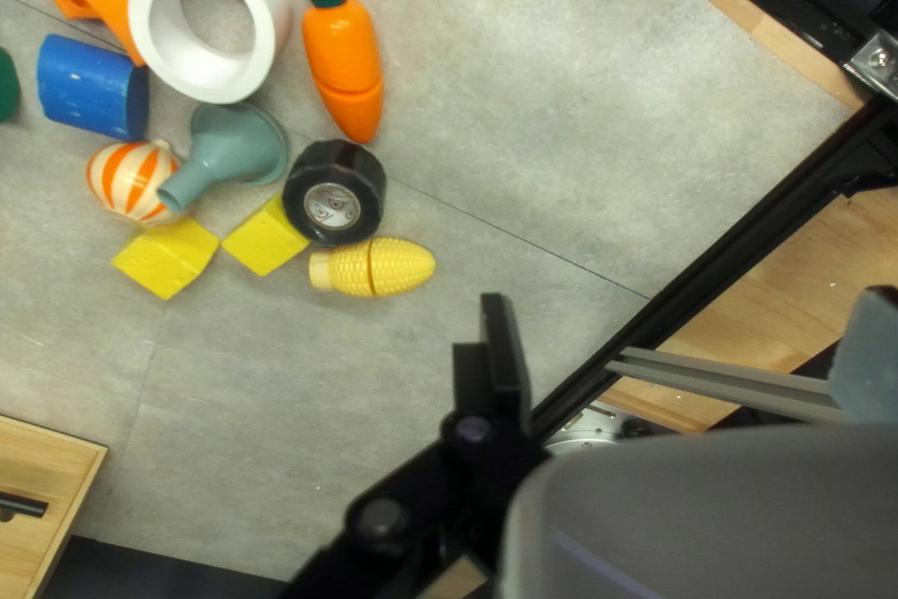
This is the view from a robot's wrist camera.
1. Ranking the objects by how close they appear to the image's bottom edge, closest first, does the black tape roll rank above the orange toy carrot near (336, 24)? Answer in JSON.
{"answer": "yes"}
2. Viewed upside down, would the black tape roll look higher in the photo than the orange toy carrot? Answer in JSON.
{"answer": "yes"}
